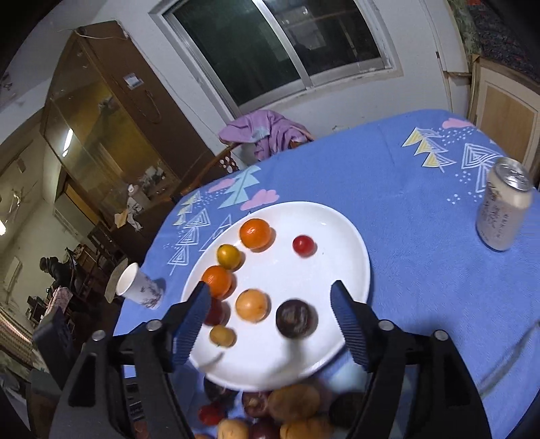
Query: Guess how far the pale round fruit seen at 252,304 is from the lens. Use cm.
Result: The camera is 22.2 cm from the pale round fruit seen at 252,304.
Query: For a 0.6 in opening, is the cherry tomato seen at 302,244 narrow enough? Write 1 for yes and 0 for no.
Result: 0
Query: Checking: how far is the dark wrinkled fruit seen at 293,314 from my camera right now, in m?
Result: Somewhere near 0.192 m.
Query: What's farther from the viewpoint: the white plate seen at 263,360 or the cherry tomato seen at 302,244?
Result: The cherry tomato, by depth.
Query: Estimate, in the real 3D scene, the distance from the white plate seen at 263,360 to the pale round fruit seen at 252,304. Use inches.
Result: approx 2.6 in
